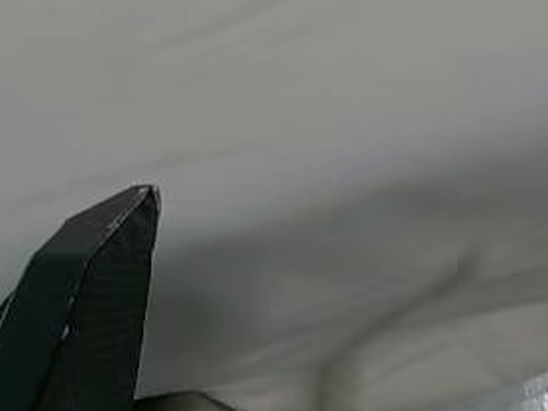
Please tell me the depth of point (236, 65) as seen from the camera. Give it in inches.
6.2 in
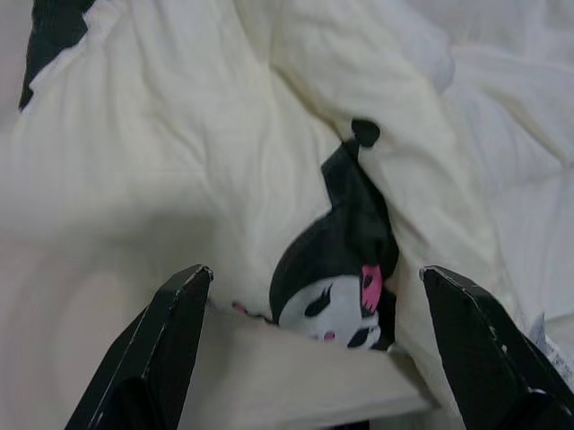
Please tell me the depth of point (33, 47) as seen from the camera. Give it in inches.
10.3 in
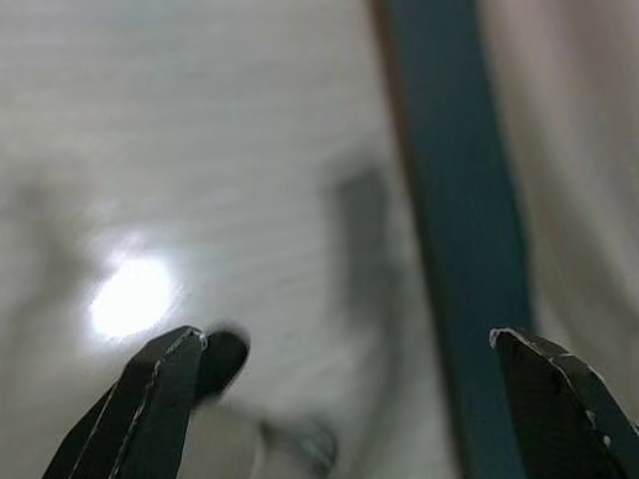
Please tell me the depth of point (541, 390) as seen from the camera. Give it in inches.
3.6 in
